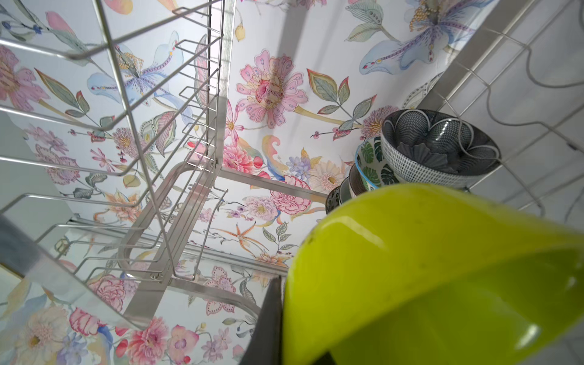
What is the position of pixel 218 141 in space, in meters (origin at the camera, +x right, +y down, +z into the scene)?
(-0.116, -0.053, 0.358)

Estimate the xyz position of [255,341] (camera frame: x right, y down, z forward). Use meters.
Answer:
(-0.009, 0.047, 0.060)

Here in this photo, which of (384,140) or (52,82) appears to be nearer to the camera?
(384,140)

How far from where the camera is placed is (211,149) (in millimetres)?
369

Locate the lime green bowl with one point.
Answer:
(426,268)

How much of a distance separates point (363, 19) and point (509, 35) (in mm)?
186

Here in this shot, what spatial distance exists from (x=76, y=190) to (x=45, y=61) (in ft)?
1.502

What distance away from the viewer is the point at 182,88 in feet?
1.455

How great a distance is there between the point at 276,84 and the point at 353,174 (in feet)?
0.799

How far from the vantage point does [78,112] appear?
50.8cm

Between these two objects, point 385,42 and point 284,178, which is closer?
point 385,42

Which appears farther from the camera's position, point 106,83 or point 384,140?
point 106,83

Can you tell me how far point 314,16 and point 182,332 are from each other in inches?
37.22

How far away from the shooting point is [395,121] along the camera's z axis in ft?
0.859

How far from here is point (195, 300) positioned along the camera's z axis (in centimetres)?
78.3

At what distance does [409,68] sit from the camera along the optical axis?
372mm

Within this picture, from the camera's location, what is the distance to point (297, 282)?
0.240 ft

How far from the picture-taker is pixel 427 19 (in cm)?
32.5
